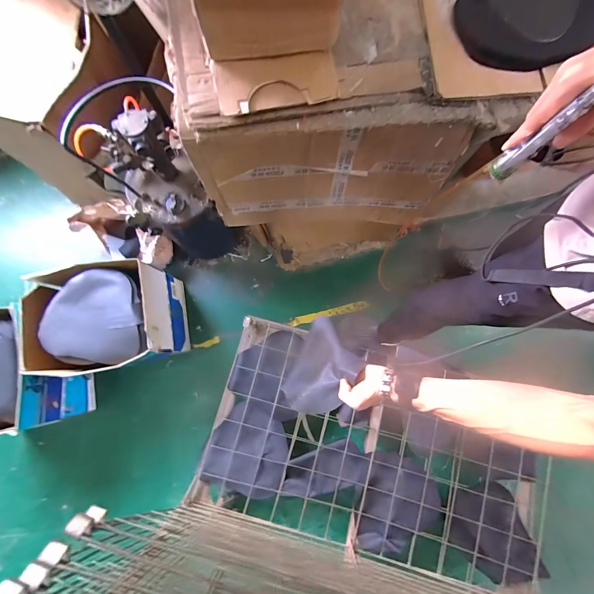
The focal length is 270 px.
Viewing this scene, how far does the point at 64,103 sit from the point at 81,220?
1.345 feet

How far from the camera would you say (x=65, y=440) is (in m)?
1.201

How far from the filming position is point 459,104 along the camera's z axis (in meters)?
0.615

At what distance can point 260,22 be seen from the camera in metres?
0.509

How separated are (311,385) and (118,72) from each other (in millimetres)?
1501

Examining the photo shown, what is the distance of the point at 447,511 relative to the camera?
0.985m

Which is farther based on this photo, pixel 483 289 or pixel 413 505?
pixel 413 505

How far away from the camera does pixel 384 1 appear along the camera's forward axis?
62.6 cm

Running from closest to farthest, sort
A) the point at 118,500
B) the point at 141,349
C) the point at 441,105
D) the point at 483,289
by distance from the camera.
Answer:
the point at 483,289
the point at 441,105
the point at 141,349
the point at 118,500

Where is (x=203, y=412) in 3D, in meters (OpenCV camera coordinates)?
(-0.439, 0.543, 1.273)

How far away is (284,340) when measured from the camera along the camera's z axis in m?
1.094

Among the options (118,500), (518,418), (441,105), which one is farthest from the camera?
(118,500)

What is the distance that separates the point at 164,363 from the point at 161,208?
0.726 m

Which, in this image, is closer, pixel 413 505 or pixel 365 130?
pixel 365 130

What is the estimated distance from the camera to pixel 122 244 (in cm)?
121.8

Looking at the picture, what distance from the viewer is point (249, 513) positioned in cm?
103.2

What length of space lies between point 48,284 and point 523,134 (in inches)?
58.80

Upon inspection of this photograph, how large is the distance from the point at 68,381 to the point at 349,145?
132.2 centimetres

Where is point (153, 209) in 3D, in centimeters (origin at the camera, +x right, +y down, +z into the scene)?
(-48.9, -29.8, 92.1)

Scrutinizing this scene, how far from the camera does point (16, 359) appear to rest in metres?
0.953

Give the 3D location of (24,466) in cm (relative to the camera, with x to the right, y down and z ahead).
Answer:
(-121.0, 75.4, 119.9)

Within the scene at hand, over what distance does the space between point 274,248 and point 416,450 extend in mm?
1056

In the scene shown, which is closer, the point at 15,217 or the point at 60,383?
the point at 60,383
